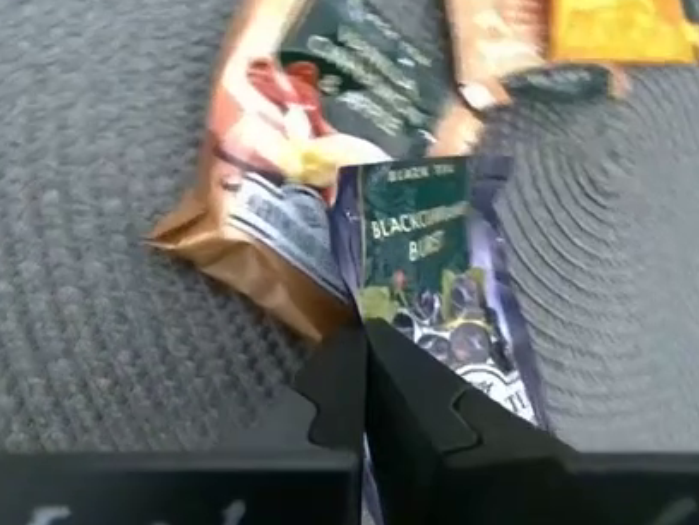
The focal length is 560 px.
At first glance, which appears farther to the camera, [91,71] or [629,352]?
[629,352]

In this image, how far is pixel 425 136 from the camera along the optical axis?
13.2cm

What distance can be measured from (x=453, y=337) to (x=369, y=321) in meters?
0.026

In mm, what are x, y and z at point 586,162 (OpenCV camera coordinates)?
(67, -29, 161)

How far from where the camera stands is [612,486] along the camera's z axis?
1.46 inches

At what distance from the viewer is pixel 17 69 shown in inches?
3.87

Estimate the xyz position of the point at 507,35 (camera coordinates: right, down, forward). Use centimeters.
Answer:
(3.9, -5.7, 14.0)

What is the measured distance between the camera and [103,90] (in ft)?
0.344

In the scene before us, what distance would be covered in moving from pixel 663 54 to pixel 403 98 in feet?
0.314

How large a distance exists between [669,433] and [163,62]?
0.565 ft

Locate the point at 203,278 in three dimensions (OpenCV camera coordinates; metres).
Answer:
(-0.030, 0.003, 0.111)

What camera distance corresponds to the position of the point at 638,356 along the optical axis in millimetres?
167

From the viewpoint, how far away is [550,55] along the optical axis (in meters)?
0.146

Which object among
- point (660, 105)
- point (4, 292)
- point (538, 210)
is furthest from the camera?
point (660, 105)

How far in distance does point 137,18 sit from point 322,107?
0.042 metres

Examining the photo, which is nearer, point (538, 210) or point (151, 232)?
point (151, 232)

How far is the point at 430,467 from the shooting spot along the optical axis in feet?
0.213

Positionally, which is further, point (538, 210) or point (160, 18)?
point (538, 210)

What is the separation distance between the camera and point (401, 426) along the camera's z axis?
0.076m

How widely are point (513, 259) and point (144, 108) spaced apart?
0.097 meters

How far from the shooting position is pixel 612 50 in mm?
156

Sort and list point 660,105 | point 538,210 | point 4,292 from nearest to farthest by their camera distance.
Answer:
point 4,292, point 538,210, point 660,105

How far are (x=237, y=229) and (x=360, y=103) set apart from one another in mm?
42
